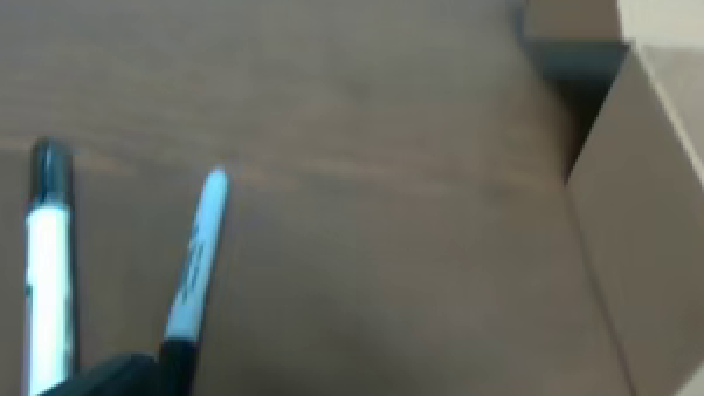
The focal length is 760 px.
The picture puts the point at 321,83 at a depth of 42.3 centimeters.
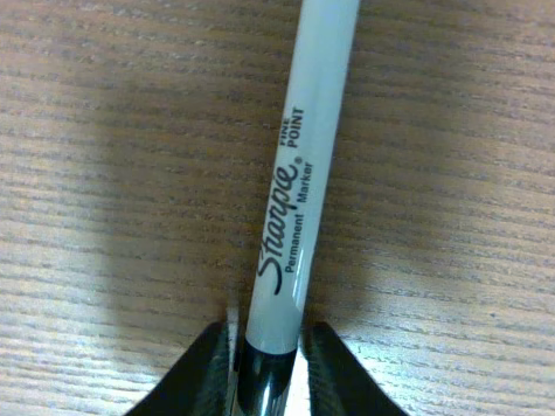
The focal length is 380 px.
The picture puts the point at 439,71 at a depth of 8.4 centimeters.
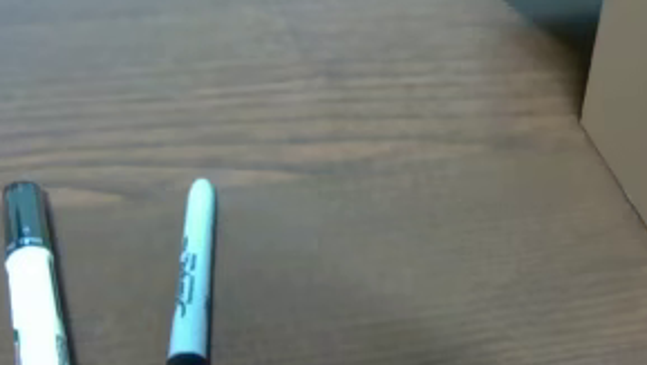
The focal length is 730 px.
The picture puts the point at 113,249 at a depth of 30.8 centimeters.
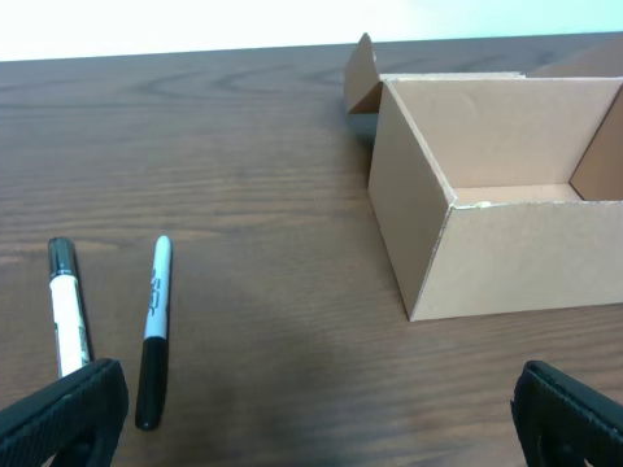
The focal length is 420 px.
The picture puts the point at 88,174 at a depth of 36.7 centimeters.
